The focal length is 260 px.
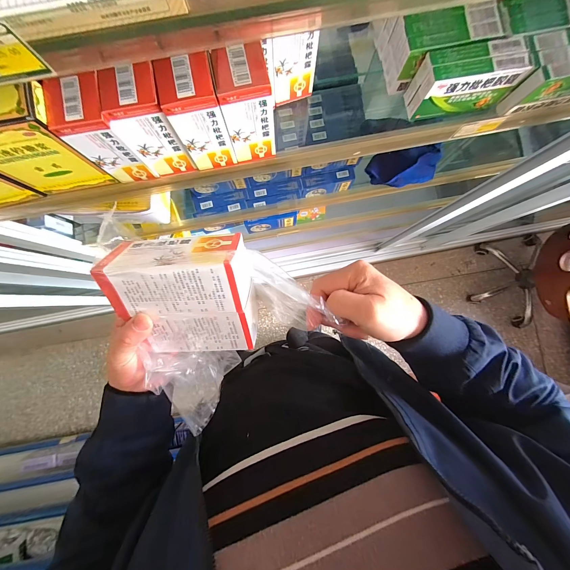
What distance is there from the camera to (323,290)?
0.833 feet

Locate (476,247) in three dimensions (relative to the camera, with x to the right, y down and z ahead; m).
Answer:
(0.975, -0.188, 1.335)

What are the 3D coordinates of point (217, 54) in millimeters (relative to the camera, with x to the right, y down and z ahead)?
(-69, -236, 270)

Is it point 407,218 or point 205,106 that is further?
point 407,218

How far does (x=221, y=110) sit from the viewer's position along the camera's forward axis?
0.938ft

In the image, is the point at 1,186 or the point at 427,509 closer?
the point at 427,509

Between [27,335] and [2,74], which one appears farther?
[27,335]

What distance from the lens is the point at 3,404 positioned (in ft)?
4.346

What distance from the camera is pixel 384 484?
0.576ft

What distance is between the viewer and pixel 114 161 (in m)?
0.339

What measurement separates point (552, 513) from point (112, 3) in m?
0.405

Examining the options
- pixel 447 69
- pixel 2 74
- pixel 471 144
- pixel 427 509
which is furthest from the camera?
pixel 471 144

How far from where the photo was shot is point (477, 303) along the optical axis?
4.527 feet

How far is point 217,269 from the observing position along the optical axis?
22.6 centimetres

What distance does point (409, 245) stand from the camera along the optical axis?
1.282 metres

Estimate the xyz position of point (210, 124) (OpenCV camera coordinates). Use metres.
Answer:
(-0.086, -0.185, 0.303)

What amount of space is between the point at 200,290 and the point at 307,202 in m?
0.535

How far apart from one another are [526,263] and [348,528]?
165.7 centimetres

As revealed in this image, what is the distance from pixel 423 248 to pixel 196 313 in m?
1.266

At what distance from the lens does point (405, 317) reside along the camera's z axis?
242mm

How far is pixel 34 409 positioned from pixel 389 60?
75.40 inches

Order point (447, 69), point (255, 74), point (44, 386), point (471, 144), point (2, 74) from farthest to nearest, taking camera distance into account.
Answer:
point (44, 386), point (471, 144), point (447, 69), point (255, 74), point (2, 74)

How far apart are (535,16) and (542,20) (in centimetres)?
1.1
